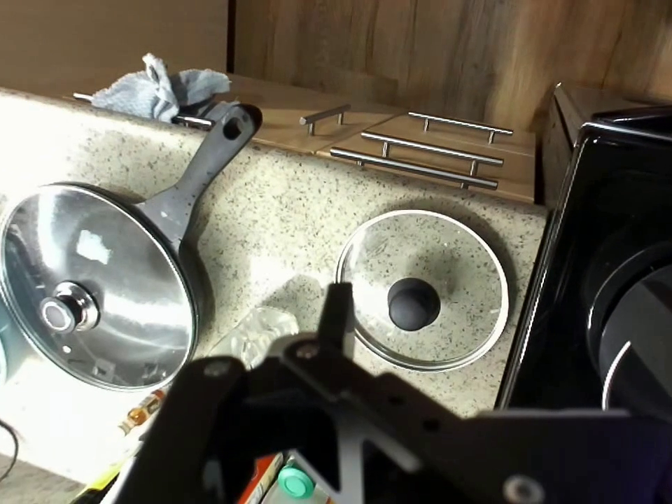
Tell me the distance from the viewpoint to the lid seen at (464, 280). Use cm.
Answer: 54.2 centimetres
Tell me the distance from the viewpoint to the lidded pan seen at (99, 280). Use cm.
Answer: 57.1 centimetres
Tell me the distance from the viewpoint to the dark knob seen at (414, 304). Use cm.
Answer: 50.5 centimetres
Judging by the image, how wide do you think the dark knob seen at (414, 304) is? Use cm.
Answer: 5.3 centimetres
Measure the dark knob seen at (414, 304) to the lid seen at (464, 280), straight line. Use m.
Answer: 0.070 metres
